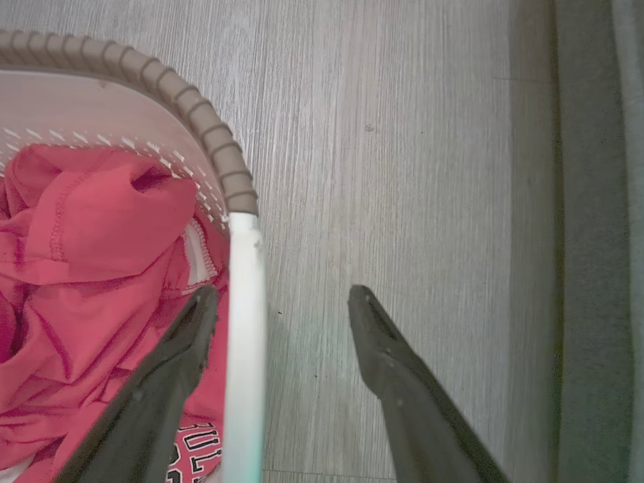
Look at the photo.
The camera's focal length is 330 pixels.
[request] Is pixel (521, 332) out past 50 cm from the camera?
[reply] no
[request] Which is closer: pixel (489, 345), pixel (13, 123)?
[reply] pixel (13, 123)
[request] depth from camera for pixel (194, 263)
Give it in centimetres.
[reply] 19.5 cm
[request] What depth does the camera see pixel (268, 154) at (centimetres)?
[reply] 27.3 cm
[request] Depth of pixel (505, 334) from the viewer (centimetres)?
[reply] 27.1 cm
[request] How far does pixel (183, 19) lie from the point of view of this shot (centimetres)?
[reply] 28.3 cm
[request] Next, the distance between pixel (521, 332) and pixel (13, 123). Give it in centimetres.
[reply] 35.7 cm
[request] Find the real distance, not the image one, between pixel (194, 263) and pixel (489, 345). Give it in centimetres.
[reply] 22.6 cm
